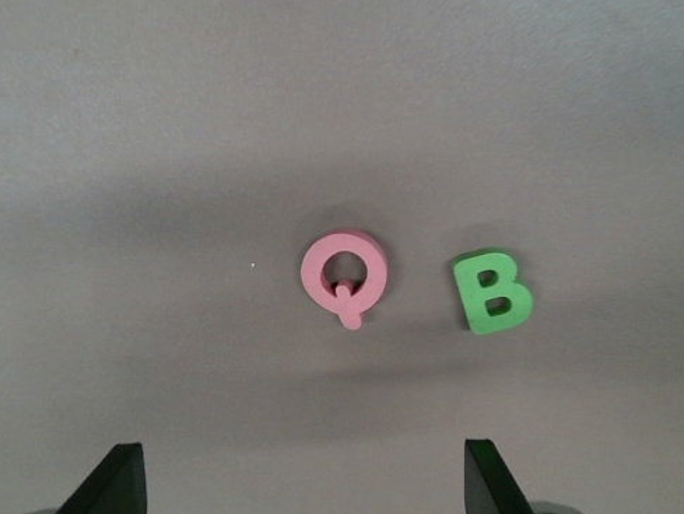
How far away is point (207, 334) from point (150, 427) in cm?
5.7

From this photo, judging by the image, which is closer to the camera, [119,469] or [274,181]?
[119,469]

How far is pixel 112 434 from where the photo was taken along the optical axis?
0.817 ft

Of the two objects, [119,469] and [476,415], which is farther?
[476,415]

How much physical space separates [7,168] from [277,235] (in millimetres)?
114

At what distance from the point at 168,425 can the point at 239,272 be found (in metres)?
0.083

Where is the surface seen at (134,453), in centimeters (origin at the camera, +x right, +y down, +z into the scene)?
(-5.5, 5.2, 14.3)

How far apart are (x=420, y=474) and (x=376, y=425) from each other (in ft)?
0.099

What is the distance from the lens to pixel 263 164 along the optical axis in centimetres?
20.5

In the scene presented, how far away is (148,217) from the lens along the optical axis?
0.216 meters

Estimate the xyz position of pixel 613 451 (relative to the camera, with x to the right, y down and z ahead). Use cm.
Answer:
(11.2, 8.0, 22.3)

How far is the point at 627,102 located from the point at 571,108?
19 mm

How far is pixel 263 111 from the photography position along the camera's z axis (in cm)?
19.9

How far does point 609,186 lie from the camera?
193mm

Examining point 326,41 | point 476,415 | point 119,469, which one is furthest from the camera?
point 476,415

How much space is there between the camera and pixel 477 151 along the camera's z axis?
19.5 centimetres

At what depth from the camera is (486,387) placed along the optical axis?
8.71 inches

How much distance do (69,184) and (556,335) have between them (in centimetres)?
20.2

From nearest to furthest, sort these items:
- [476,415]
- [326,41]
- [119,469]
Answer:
[119,469], [326,41], [476,415]

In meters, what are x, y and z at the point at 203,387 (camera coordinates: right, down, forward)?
(-0.060, 0.057, 0.236)

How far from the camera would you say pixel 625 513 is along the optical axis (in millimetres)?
230

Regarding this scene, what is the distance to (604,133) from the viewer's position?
0.618ft

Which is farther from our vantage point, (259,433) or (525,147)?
(259,433)
